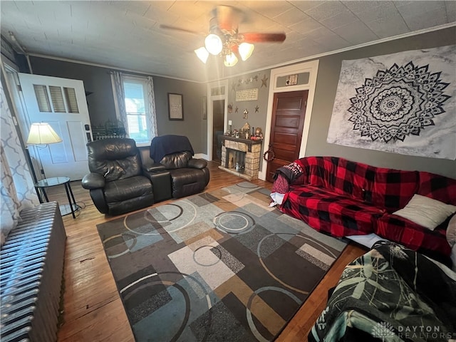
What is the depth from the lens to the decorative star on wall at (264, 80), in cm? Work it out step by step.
Opposite edges: (264, 74), (264, 87)
Physical span across the line of sight: about 27.9 cm
Span in the image = 87 - 74 = 13 px
Focal length: about 180 px
Depth = focal length * physical span / span in the image = 180 * 27.9 / 13 = 386.3 cm
